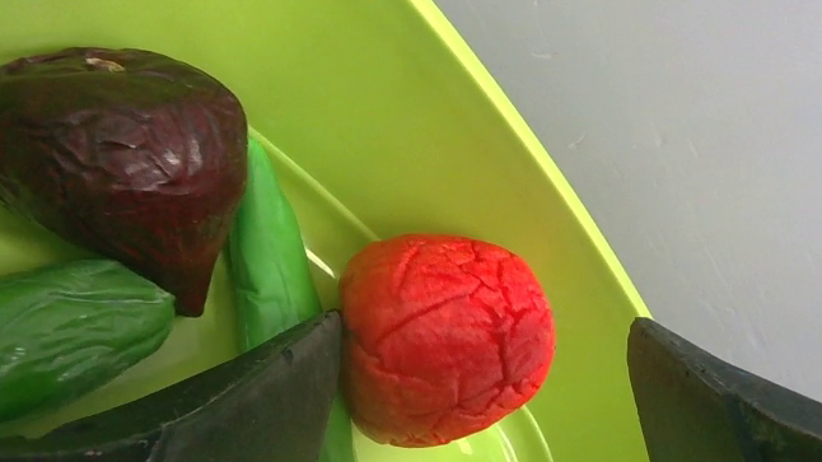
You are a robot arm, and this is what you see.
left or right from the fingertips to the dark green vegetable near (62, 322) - left
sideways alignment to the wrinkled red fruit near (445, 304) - 0.9 centimeters left
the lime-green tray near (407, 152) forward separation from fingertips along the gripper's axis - 4.9 centimeters
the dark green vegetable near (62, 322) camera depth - 10.3 centimeters
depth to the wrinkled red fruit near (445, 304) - 14.5 centimeters
